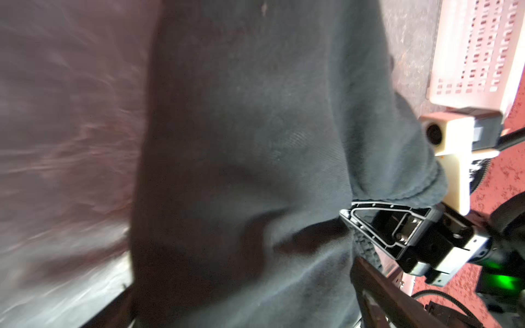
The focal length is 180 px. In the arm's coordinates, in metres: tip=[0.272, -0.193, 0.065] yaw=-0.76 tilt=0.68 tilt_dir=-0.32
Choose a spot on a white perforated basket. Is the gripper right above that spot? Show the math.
White perforated basket: pixel (474, 88)
Where the gripper would land: (214, 223)
Error right in the picture ≈ 0.433 m
Error up in the picture ≈ 0.122 m
Picture right, in the arm's axes = (cos(yaw), sin(yaw)) = (cos(-0.76), sin(-0.76)) = (0.725, -0.689)
Picture up, in the arm's axes = (-sin(yaw), cos(yaw)) = (0.689, 0.725)
Move = error right * picture right + error up * picture up = 0.433 * (0.725, -0.689) + 0.122 * (0.689, 0.725) = (0.398, -0.210) m
Target = tip + move = (0.272, -0.193) + (0.398, -0.210) = (0.670, -0.403) m
Length of the move = sqrt(0.398^2 + (-0.210)^2) = 0.450 m
Lined up (within 0.02 m)? 0.450 >= 0.02, so no
